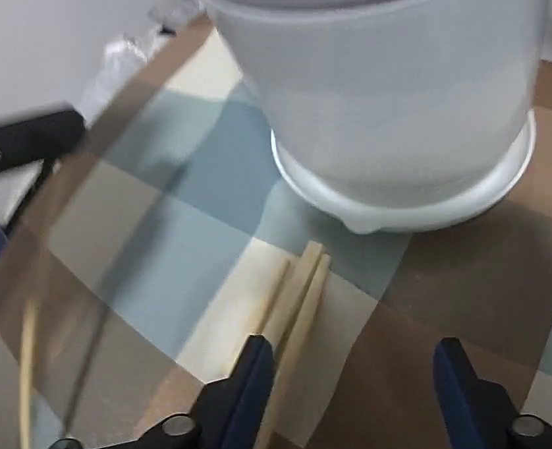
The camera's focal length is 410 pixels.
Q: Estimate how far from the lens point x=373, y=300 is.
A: 145 mm
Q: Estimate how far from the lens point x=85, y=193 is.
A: 229 mm
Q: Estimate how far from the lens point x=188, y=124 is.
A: 227 mm
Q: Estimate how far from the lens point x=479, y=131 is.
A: 106 mm
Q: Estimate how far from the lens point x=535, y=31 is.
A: 84 mm
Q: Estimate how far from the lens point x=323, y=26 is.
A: 79 mm
